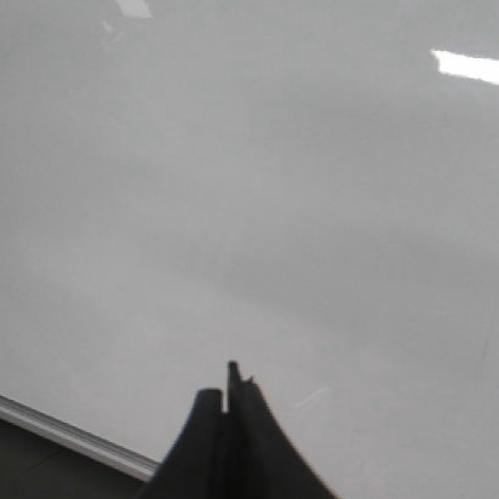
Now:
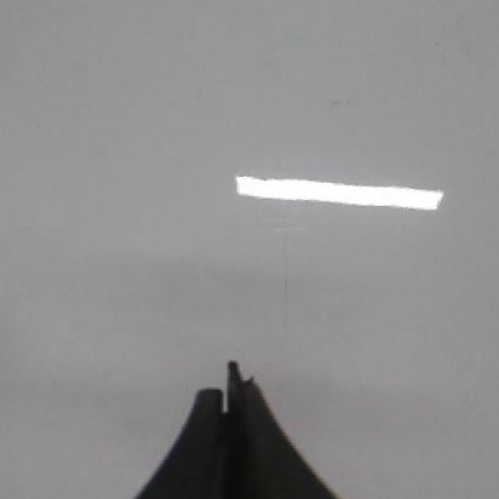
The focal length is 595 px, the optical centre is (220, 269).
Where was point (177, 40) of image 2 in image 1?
[430, 85]
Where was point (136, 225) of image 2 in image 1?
[346, 260]
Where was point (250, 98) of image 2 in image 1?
[497, 159]
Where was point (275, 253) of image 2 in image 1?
[484, 318]
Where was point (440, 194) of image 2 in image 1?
out of view
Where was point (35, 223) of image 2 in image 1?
[252, 238]
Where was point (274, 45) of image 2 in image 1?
out of view
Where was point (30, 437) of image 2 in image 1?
hidden
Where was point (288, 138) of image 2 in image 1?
out of view
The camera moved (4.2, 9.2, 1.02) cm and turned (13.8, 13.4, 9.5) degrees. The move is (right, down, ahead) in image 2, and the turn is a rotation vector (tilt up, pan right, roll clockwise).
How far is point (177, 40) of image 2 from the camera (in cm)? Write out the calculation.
In image 1: (430, 85)
Lens distortion: small
With the camera's turn undone = (430, 85) rotated by (-13.8, -13.4, -9.5) degrees = (259, 221)
Disparity in y = 221 - 40 = 181 px
Pixels from centre = 221 - 269 = -48 px
Depth = (focal length * move down - pixels from centre * move ahead) / disparity = (595 * 9.2 - (-48) * 1.02) / 181 = (5474 - (-48.96)) / 181 = 5522.96 / 181 = 30.5 cm
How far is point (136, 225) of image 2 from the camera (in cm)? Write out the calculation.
In image 1: (346, 260)
Lens distortion: small
With the camera's turn undone = (346, 260) rotated by (-13.8, -13.4, -9.5) degrees = (215, 395)
Disparity in y = 395 - 225 = 170 px
Pixels from centre = 395 - 269 = 126 px
Depth = (focal length * move down - pixels from centre * move ahead) / disparity = (595 * 9.2 - 126 * 1.02) / 170 = (5474 - 128.52) / 170 = 5345.48 / 170 = 31.4 cm
